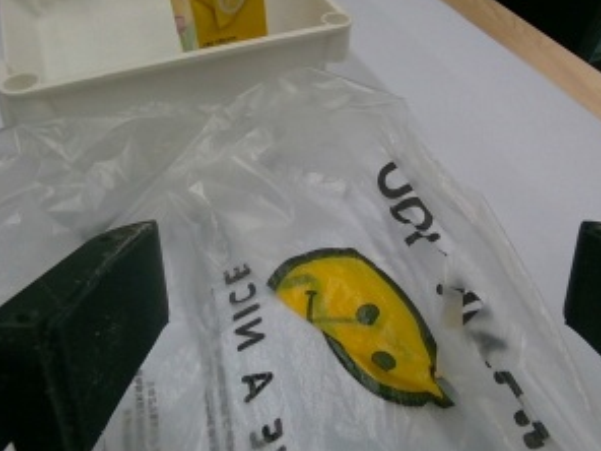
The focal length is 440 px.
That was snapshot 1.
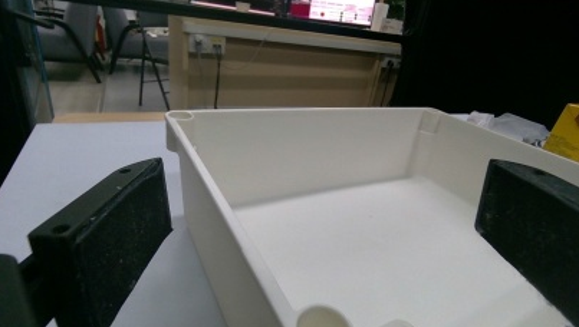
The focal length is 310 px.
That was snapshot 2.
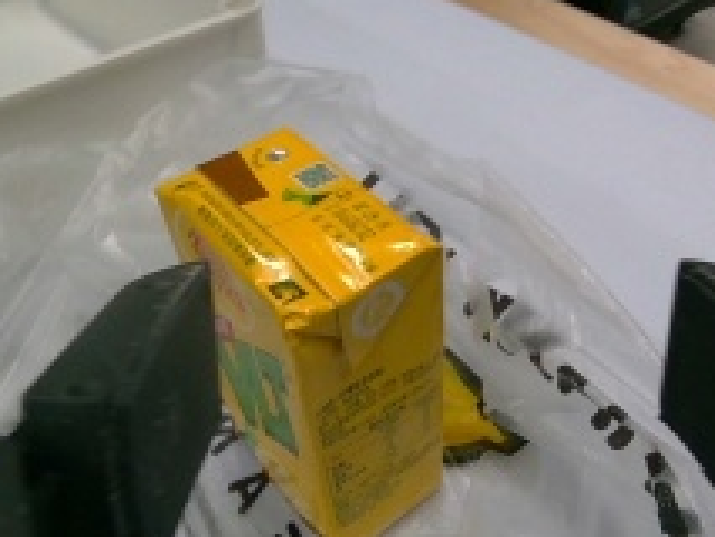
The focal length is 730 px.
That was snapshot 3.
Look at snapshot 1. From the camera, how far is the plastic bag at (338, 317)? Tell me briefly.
The plastic bag at (338, 317) sits about 22.3 centimetres away.

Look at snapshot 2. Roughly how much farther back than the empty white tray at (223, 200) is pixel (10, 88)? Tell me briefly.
Roughly 82.0 centimetres farther from the camera.

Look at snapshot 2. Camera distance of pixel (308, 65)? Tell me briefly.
Pixel (308, 65) sits about 165.2 centimetres away.

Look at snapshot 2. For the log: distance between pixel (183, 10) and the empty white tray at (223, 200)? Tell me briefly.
I'd say 78.8 centimetres.

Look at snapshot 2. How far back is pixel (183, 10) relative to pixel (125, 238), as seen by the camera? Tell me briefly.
Roughly 69.9 centimetres.

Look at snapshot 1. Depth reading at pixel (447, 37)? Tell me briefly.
Maybe 40.6 centimetres.

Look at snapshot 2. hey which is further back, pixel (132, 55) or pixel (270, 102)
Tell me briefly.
The farther one is pixel (132, 55).

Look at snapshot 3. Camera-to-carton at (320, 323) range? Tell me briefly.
Roughly 15.1 centimetres from the viewpoint.

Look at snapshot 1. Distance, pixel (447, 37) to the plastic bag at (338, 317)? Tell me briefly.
I'd say 31.4 centimetres.

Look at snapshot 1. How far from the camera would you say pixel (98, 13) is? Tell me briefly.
43.7 centimetres, roughly.

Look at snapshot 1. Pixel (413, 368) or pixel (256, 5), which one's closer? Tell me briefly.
pixel (413, 368)

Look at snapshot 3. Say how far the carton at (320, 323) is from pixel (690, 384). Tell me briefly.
7.7 centimetres or so.

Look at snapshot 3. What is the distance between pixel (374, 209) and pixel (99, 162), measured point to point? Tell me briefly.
About 16.8 centimetres.

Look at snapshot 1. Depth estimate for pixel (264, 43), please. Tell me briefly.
It's roughly 24.9 centimetres from the lens.

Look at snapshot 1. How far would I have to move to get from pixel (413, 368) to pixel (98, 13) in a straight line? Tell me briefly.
Roughly 43.3 centimetres in a straight line.

